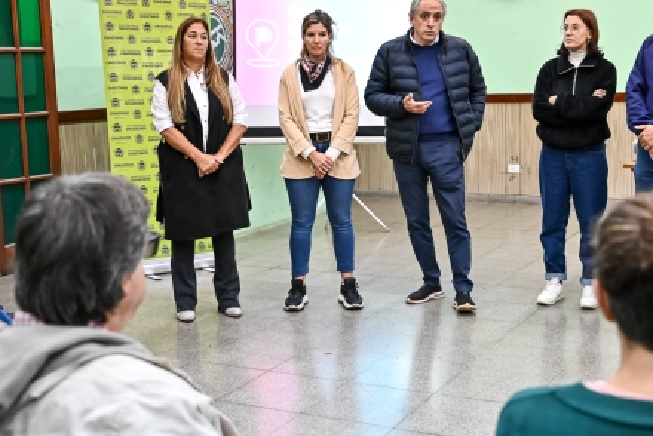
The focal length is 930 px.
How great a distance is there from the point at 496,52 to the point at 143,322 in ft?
15.6

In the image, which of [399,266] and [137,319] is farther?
[399,266]

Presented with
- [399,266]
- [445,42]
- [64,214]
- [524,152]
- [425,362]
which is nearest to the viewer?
[64,214]

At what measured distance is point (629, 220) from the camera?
1120 millimetres

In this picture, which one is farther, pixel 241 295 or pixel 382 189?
pixel 382 189

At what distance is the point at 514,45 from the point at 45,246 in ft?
23.8

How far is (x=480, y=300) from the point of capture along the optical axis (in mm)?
4746

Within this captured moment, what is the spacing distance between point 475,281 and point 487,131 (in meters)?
3.44

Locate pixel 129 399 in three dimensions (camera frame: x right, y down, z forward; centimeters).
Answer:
(-26, 24, 126)

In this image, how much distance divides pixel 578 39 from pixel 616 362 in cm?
159

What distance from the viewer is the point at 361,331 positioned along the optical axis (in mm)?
4259

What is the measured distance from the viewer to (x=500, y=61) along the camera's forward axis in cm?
819

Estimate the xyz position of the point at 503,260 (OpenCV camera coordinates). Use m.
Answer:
(1.11, 0.26, 5.76)

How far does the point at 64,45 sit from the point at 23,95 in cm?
54

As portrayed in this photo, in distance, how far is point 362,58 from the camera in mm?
6946

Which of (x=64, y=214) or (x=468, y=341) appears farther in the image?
(x=468, y=341)

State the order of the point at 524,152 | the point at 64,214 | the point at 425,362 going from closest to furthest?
the point at 64,214 < the point at 425,362 < the point at 524,152

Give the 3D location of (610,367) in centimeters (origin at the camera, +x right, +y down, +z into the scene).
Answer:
(111, 58, 360)

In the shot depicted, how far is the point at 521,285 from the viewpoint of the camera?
5.05 m

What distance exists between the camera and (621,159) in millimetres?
7799

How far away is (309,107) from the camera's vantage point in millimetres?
4594

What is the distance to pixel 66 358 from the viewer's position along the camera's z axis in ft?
4.25

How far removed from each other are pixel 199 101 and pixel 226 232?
644mm
